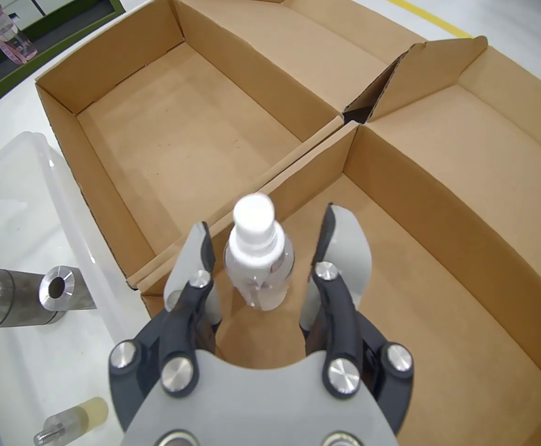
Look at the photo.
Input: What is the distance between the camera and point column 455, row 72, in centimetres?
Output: Around 22.4 centimetres.
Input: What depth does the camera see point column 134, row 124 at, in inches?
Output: Approximately 11.3 inches.
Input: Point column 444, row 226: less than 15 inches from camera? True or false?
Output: True
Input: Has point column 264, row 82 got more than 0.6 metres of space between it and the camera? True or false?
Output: False
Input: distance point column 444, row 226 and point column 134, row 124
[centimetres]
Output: Close to 36.3 centimetres.
